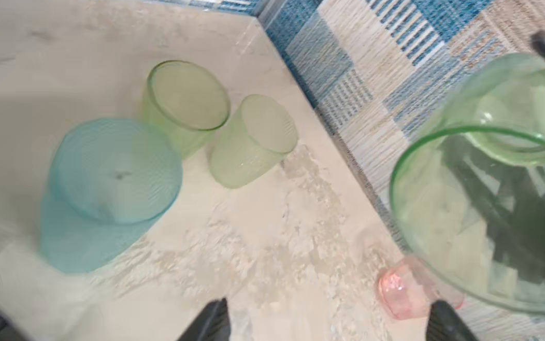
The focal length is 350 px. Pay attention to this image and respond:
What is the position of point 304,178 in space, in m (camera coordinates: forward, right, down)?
(0.536, 0.051, 0.008)

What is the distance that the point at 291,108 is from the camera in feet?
1.972

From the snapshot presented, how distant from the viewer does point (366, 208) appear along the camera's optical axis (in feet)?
1.921

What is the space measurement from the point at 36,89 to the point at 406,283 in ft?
1.557

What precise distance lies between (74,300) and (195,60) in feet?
1.067

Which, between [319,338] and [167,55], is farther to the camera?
[167,55]

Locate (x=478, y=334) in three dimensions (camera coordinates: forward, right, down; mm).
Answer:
(571, 347, 255)

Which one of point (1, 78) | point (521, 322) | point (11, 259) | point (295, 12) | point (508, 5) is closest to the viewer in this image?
point (11, 259)

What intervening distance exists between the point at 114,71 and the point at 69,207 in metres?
0.251

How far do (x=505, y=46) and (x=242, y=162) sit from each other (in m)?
0.395

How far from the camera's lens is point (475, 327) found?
571 mm

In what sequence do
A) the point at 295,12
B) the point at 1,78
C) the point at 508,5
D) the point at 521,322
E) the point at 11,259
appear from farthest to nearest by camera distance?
the point at 295,12 > the point at 521,322 > the point at 508,5 > the point at 1,78 > the point at 11,259

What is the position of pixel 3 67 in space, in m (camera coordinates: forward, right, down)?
(0.373, -0.256, -0.097)

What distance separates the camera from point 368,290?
0.496 metres

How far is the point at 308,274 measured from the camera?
0.454 m

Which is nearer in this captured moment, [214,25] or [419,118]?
[419,118]

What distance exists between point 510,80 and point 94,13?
492mm

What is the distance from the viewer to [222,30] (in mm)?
595

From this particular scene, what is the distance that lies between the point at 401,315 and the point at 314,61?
0.443 m

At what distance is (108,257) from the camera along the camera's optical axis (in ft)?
0.988

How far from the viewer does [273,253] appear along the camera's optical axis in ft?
1.447

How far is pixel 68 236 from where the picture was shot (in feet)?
0.861

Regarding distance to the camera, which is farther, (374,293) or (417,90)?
(417,90)
